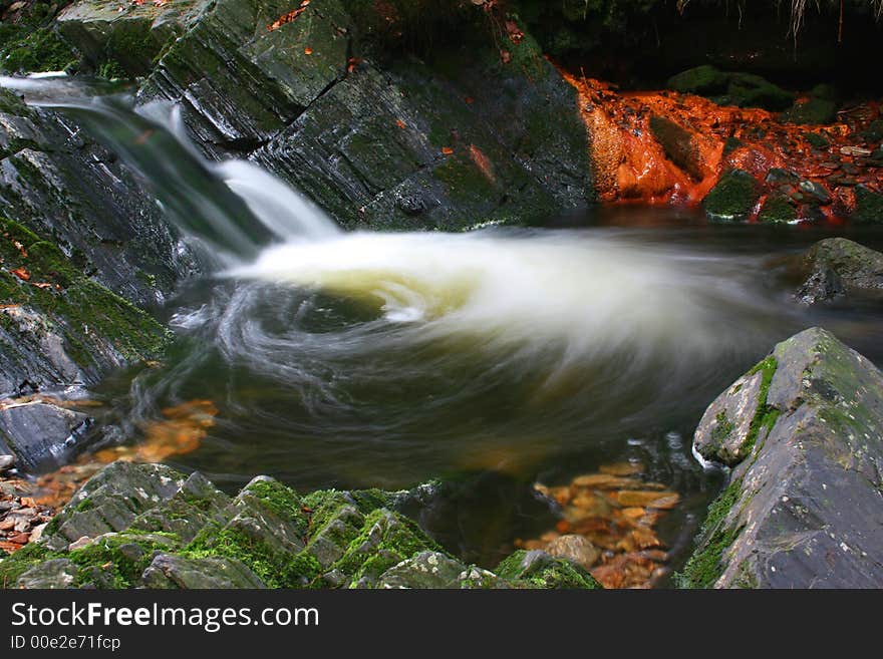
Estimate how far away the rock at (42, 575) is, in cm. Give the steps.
Edges: (19, 576), (77, 575)
True size ≈ 20.8 cm
Size in pixels = √((77 − 19)² + (576 − 575)²) = 58 px
Focal length ≈ 810 px
Depth = focal length × true size ÷ size in pixels = 810 × 20.8 ÷ 58 = 290.5 cm
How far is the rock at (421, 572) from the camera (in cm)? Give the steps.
Edges: (387, 570), (465, 569)
True size ≈ 31.2 cm
Size in pixels = √((465 − 387)² + (570 − 569)²) = 78 px
Depth = focal length × true size ÷ size in pixels = 810 × 31.2 ÷ 78 = 324.0 cm
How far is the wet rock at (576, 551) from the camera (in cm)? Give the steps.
Edges: (550, 541), (599, 559)
True size ≈ 29.6 cm
Size in pixels = √((599 − 550)² + (559 − 541)²) = 52 px
Depth = focal length × true size ÷ size in pixels = 810 × 29.6 ÷ 52 = 461.1 cm
